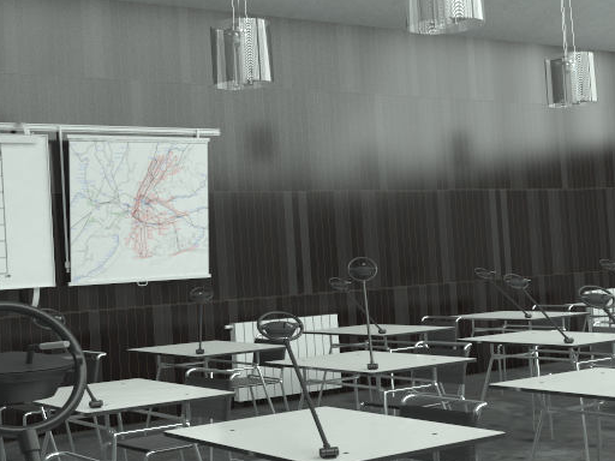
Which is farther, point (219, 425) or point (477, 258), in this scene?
point (477, 258)

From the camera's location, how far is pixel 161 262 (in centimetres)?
812

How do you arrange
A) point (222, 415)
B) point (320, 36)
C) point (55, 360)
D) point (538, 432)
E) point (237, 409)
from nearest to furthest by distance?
1. point (55, 360)
2. point (538, 432)
3. point (222, 415)
4. point (237, 409)
5. point (320, 36)

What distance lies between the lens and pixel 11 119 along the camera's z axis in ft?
24.8

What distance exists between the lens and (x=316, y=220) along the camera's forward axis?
914 centimetres

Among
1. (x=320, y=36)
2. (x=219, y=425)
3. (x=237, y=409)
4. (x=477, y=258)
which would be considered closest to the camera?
(x=219, y=425)

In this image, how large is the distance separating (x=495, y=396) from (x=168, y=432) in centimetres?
550

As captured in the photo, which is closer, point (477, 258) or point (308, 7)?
point (308, 7)

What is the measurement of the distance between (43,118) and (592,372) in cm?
461

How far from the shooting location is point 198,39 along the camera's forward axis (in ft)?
28.1

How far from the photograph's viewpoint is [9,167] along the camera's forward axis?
7.28 meters

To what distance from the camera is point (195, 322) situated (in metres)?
8.37

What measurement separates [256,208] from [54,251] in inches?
71.8

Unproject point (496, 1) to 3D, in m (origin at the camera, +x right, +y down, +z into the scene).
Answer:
(1.72, -2.09, 9.81)

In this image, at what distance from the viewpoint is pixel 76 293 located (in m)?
7.77

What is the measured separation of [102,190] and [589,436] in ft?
12.4

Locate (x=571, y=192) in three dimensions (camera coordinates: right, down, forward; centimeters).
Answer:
(272, -39, 1116)

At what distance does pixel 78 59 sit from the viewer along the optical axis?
7.91 metres

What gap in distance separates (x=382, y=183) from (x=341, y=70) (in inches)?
42.3

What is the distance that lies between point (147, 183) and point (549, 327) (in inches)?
132

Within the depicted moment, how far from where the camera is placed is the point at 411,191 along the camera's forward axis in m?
9.82

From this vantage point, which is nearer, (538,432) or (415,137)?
(538,432)

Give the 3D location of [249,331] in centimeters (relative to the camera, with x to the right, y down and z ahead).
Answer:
(-47, 82, 857)
